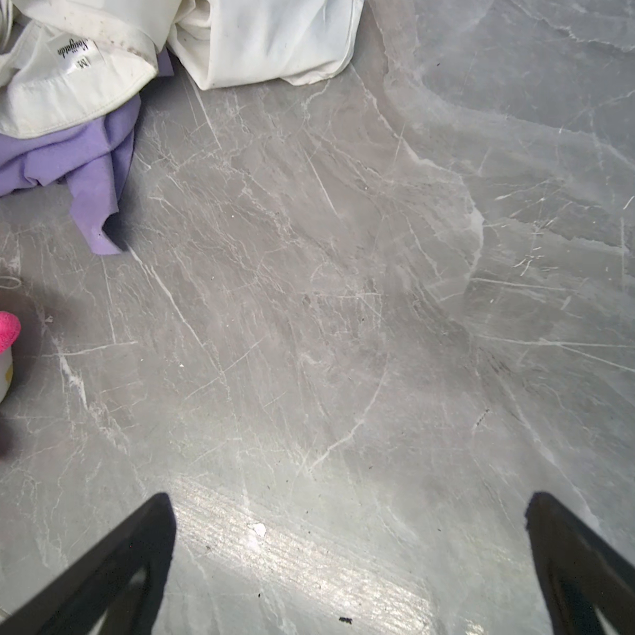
Moving the lavender-purple cloth at [3, 164] away from the photo's centre by pulling: which side is the puller on, right or left?
left
Should a rope on the lavender-purple cloth at [3, 164] be pulled leftwards to centre it in the frame?
no
